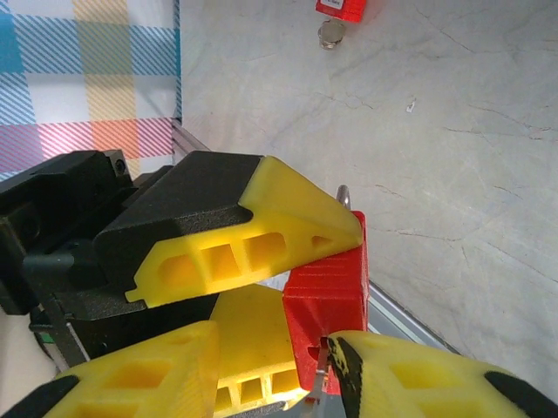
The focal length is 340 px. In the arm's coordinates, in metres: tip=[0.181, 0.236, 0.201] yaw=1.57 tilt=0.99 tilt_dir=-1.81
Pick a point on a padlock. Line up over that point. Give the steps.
Padlock: at (327, 300)
Spot straight below the gripper: (296, 332)
Offset right in the picture ≈ 0.009 m
Offset up in the picture ≈ 0.014 m
Picture right, in the arm's axes = (cos(yaw), sin(yaw)) = (cos(1.57), sin(1.57)) = (0.001, 1.000)
Picture up, in the arm's axes = (-sin(yaw), cos(yaw)) = (-1.000, 0.001)
Move = offset right × picture right + offset up × picture up = 0.009 × (0.001, 1.000) + 0.014 × (-1.000, 0.001) = (-0.014, 0.009) m
Goal = tip + move = (0.181, 0.236) + (-0.014, 0.009) = (0.167, 0.245) m
Distance to move = √((-0.014)² + 0.009²) = 0.017 m
Already lined up (within 0.02 m)? 0.017 < 0.02, so yes
